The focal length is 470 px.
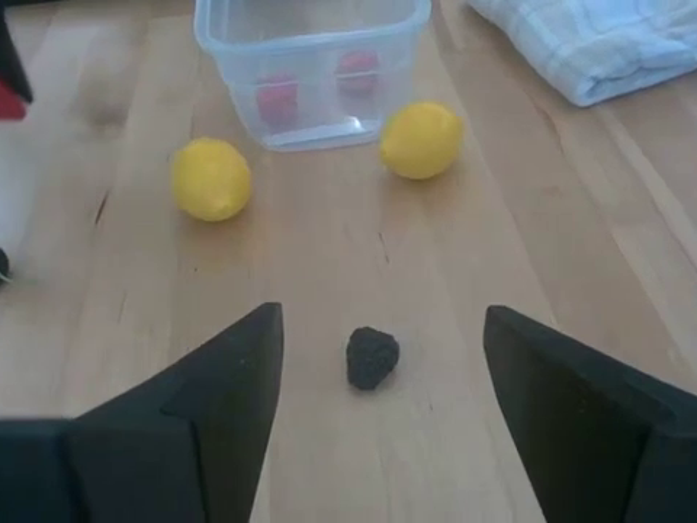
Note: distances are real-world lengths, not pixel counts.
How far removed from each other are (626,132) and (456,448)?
0.751 ft

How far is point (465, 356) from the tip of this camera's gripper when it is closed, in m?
0.120

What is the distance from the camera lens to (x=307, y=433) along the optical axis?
20.1 cm

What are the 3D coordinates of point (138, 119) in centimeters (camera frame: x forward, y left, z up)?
(33.5, 15.0, 10.1)

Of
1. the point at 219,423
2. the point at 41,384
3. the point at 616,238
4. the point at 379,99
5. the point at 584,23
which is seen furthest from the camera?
the point at 584,23

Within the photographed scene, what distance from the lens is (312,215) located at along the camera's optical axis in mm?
273

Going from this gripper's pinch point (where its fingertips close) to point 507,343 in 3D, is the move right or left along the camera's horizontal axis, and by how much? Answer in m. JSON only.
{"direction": "right", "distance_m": 0.022}

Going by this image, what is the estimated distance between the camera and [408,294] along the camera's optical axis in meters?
0.239

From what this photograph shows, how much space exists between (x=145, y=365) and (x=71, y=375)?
0.117 feet

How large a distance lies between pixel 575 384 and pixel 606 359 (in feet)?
0.037

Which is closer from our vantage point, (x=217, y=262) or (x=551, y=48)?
(x=217, y=262)

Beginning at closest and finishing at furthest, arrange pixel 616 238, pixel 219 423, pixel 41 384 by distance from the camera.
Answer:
1. pixel 219 423
2. pixel 41 384
3. pixel 616 238

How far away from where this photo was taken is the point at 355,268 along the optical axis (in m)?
0.250

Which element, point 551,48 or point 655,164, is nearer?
point 655,164

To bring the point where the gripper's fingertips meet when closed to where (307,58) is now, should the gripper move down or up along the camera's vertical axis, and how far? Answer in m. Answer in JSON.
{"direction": "up", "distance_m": 0.121}

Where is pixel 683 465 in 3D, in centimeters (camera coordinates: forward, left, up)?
(5.2, -3.7, -2.3)

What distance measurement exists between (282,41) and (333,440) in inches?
7.43

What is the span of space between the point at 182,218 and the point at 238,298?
7.0 cm

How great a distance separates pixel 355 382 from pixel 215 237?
0.118 meters

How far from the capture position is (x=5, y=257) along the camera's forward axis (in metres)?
0.251

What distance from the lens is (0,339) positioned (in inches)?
9.29

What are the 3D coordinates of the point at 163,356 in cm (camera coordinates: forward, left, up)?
(22.6, 8.9, -4.6)

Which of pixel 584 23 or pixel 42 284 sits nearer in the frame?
pixel 42 284

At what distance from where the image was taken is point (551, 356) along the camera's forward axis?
0.261ft

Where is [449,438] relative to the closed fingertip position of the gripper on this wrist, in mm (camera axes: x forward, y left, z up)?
(88, -33, -55)

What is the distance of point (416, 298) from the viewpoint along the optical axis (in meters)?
0.237

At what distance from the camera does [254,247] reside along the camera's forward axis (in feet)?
0.859
